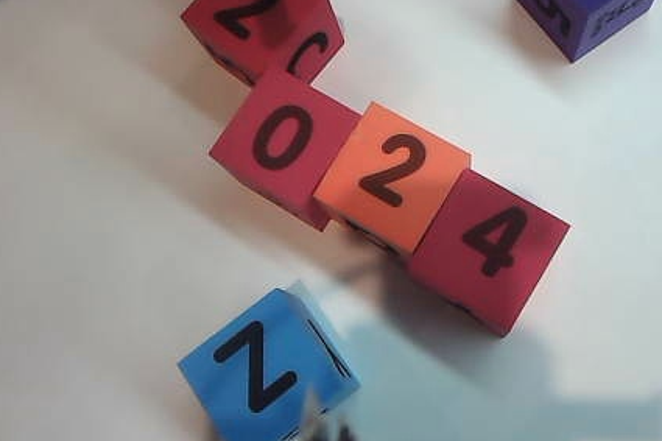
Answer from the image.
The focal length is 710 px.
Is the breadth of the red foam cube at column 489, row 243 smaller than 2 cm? no
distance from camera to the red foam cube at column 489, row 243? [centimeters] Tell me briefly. 29.2 cm, roughly.
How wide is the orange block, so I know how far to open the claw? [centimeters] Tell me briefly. roughly 4.9 cm
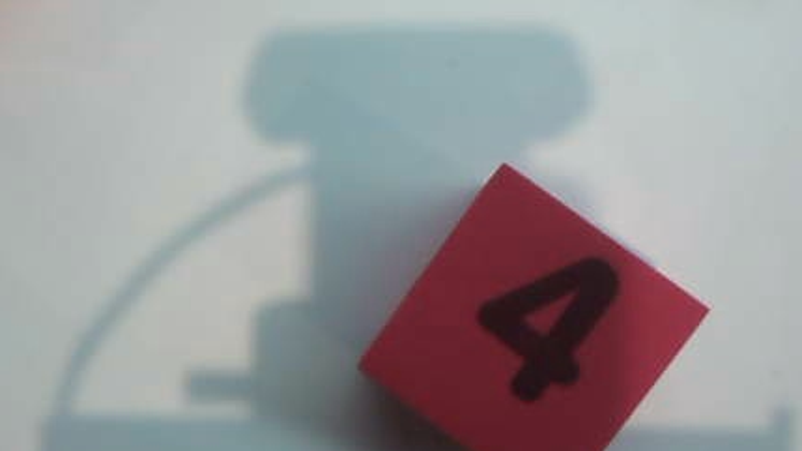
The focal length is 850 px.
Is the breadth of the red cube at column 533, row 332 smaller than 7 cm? yes
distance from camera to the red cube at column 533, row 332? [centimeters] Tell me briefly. 16.9 cm, roughly.
